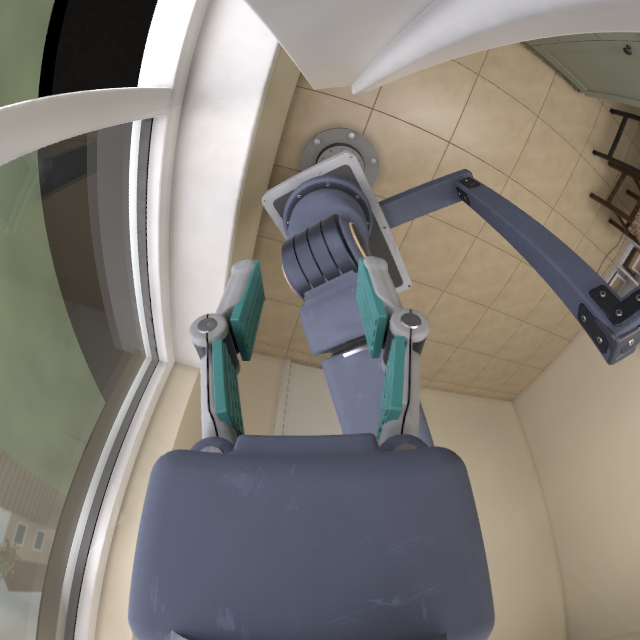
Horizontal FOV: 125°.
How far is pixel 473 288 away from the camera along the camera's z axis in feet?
5.450

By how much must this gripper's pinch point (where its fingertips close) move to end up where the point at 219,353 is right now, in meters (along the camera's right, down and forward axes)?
(-0.028, 0.023, -0.043)

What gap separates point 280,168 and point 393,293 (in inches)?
53.49

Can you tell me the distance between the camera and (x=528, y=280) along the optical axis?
1.590 metres

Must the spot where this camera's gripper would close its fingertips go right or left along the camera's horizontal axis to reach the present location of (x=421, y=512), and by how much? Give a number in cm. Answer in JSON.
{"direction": "right", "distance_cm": 2.3}

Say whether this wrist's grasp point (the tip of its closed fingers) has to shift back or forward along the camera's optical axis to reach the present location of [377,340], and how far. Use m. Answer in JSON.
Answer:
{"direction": "back", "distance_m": 0.022}

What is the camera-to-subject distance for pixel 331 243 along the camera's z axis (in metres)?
0.272

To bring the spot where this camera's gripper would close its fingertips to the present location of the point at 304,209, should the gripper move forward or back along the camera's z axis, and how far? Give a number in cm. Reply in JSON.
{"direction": "forward", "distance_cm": 21.9}

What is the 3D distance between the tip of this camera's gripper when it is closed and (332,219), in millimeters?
170

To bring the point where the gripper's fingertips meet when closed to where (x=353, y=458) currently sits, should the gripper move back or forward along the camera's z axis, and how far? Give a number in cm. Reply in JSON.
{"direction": "back", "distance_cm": 8.1}

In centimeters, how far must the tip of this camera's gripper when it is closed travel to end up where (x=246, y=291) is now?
3.1

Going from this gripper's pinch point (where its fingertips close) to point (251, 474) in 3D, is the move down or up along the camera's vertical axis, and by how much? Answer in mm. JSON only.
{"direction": "down", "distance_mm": 42}

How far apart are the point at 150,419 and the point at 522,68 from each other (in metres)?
2.065

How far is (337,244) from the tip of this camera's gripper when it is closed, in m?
0.148

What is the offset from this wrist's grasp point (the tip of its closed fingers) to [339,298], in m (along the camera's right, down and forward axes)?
(0.024, -0.009, 0.148)

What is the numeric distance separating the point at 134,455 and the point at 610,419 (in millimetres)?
2828

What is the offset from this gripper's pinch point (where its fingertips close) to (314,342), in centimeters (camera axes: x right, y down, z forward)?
(-0.1, 3.4, 15.2)

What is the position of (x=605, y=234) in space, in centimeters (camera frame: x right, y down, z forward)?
(198.5, -59.4, 128.2)

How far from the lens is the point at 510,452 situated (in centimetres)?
202.3

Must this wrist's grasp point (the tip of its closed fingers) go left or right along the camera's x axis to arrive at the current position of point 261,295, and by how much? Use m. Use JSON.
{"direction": "left", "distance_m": 0.024}
